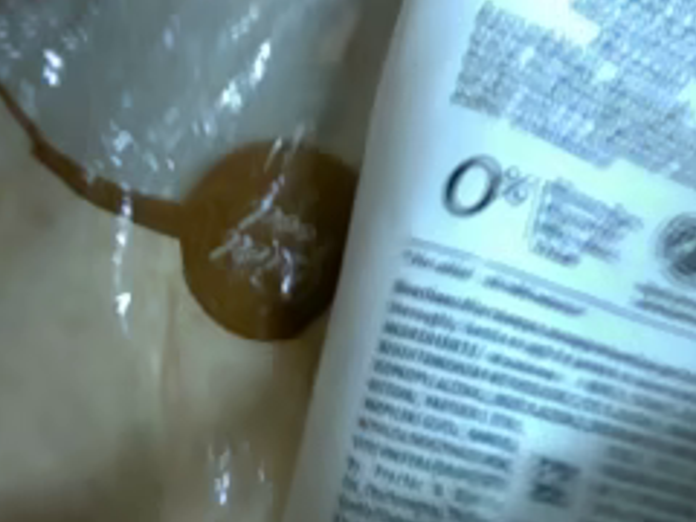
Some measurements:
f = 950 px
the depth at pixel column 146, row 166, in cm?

11 cm.

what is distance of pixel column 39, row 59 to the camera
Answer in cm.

11 cm.

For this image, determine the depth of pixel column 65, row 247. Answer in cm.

11 cm.

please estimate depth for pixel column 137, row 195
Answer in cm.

11 cm.

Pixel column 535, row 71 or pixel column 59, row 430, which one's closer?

Pixel column 535, row 71.

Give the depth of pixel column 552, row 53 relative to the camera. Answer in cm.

9 cm.

